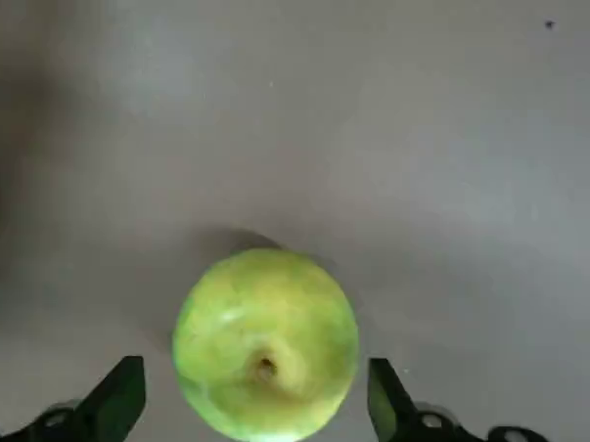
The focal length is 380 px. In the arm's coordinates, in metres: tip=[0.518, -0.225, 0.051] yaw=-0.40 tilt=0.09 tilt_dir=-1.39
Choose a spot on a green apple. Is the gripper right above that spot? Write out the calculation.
Green apple: at (264, 336)
Going straight down, the gripper lands at: (258, 363)
Gap right in the image ≈ 0.002 m
Gap up in the image ≈ 0.017 m
Image right, in the arm's axes = (cos(yaw), sin(yaw)) = (cos(-0.40), sin(-0.40)) = (0.921, -0.389)
Image up, in the arm's axes = (-sin(yaw), cos(yaw)) = (0.389, 0.921)
Move = gap right × image right + gap up × image up = 0.002 × (0.921, -0.389) + 0.017 × (0.389, 0.921) = (0.008, 0.015) m
New position = tip + move = (0.518, -0.225) + (0.008, 0.015) = (0.526, -0.210) m
Length of the move = √(0.008² + 0.015²) = 0.017 m
Lined up (within 0.02 m)? 0.017 < 0.02, so yes
